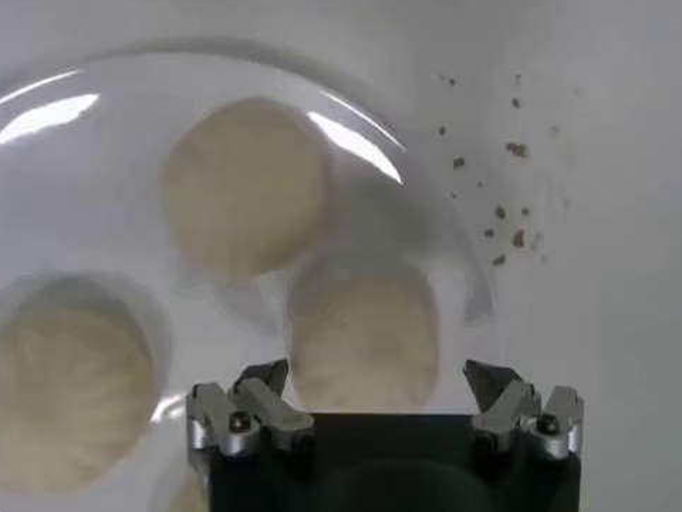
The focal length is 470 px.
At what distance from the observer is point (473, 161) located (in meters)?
0.280

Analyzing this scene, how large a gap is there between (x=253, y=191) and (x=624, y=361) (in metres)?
0.258

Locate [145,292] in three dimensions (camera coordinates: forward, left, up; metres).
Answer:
(0.239, 0.099, -0.018)

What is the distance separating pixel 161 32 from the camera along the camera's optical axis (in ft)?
0.816

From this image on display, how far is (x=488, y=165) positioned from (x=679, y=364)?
18.9 centimetres

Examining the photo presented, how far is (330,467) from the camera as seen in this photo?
0.138 meters

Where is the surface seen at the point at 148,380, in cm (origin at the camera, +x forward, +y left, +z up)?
(23.4, 9.6, -6.2)

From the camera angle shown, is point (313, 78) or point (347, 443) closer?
point (347, 443)

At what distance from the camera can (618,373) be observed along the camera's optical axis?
295mm

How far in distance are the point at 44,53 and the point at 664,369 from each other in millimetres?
411

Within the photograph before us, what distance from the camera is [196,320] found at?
9.59 inches

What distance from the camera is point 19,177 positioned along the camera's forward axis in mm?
220

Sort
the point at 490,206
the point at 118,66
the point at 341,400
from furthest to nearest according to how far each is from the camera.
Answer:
1. the point at 490,206
2. the point at 341,400
3. the point at 118,66

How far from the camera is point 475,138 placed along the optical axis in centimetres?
28.1

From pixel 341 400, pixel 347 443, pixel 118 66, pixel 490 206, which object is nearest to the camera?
pixel 347 443

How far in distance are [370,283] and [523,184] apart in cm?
11.8

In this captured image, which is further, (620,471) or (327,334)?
(620,471)

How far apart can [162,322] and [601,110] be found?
297 mm

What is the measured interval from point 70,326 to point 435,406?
0.637 feet

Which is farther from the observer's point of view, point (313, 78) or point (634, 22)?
point (634, 22)

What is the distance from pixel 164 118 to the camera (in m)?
0.234

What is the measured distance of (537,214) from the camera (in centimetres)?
28.8

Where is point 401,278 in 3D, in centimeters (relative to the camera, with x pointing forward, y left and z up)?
(26.2, -3.4, -1.2)
